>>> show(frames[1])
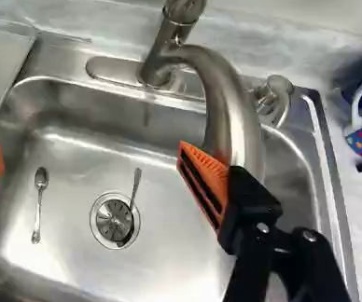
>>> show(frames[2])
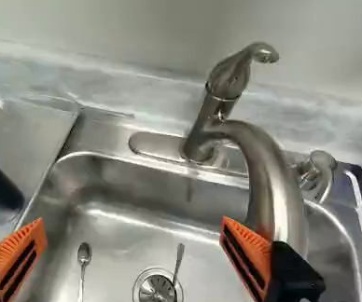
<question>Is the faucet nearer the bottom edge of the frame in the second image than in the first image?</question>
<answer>Yes.</answer>
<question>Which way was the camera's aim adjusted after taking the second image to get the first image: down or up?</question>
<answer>Down.</answer>
